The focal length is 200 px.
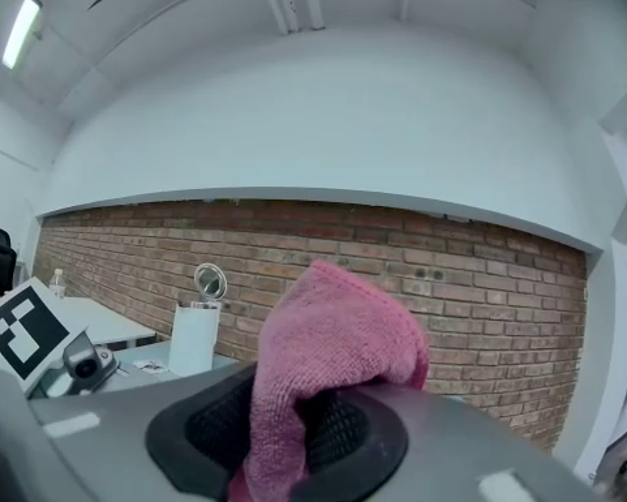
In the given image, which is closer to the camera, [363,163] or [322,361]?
[322,361]

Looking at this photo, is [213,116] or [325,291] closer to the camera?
[325,291]

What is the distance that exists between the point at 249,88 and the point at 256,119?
0.287 metres

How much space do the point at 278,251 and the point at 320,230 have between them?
0.596ft

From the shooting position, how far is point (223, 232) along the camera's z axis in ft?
2.653

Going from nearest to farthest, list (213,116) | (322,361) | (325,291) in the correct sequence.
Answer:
(322,361), (325,291), (213,116)

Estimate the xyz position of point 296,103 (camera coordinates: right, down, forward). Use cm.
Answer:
(-5.6, -65.5, 77.3)

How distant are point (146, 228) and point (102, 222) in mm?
613

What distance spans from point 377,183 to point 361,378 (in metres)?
0.668

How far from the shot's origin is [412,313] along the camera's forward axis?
2.161ft

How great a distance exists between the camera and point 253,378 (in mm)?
75

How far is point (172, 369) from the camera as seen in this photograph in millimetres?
433

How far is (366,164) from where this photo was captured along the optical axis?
0.666 meters

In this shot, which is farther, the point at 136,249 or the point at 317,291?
the point at 136,249

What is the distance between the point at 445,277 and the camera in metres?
0.679

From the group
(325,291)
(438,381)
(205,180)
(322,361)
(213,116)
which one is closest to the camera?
(322,361)

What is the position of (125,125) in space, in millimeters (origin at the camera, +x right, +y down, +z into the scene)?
(-1403, -1030, 988)

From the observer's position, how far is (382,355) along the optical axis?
2.94 inches

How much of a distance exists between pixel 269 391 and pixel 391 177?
714 mm

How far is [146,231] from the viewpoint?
87.2cm

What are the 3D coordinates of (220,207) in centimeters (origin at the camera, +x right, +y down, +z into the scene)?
(-42.2, -20.6, 84.0)

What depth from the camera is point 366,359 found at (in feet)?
0.238

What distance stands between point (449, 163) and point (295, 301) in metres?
0.825
